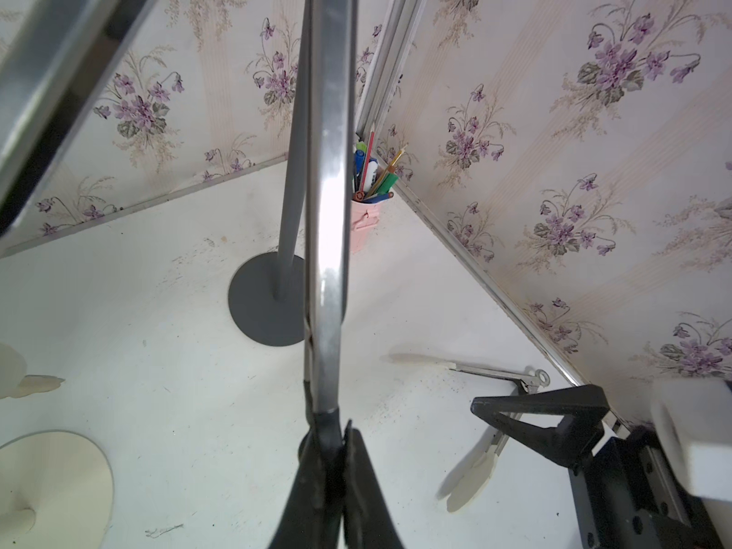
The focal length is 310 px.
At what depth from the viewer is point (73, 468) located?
0.278 metres

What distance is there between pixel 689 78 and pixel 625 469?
1.325 ft

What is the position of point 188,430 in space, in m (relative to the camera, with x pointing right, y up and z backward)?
(-0.200, -0.163, -0.328)

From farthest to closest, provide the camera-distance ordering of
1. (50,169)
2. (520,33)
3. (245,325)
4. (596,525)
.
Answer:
(520,33) > (245,325) > (596,525) > (50,169)

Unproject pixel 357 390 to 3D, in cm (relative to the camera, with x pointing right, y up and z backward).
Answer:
(-1.3, -14.3, -40.9)

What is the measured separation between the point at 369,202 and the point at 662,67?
1.167ft

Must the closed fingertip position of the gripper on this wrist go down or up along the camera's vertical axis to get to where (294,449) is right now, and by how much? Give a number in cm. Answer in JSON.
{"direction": "down", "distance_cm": 14.1}

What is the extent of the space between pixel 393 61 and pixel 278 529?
0.680 metres

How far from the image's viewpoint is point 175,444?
12.53 inches

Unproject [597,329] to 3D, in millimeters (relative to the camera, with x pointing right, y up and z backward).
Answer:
(382, -85, -554)

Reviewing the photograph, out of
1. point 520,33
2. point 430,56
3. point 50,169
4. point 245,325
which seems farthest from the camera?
point 430,56

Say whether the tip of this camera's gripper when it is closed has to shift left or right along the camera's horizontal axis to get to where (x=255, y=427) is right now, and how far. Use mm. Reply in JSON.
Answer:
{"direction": "left", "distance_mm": 121}

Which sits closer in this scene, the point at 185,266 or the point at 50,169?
the point at 50,169

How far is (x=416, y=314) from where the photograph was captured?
1.620 feet

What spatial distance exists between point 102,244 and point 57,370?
0.161m

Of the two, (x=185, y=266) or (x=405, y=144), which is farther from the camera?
(x=405, y=144)

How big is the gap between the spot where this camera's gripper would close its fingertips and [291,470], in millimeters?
304

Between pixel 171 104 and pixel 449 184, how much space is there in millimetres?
499

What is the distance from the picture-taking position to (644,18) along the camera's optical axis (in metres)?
0.373

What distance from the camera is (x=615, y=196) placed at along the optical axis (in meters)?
0.460

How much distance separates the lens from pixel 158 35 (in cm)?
33.7

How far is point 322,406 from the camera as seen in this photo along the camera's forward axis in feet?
0.257

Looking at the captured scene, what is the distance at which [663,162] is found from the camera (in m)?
0.413

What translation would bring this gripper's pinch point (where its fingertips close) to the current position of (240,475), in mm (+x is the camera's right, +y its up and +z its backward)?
(-128, -156, -230)

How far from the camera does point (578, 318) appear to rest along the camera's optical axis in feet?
1.863

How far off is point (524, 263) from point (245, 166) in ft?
1.782

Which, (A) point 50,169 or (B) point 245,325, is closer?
(A) point 50,169
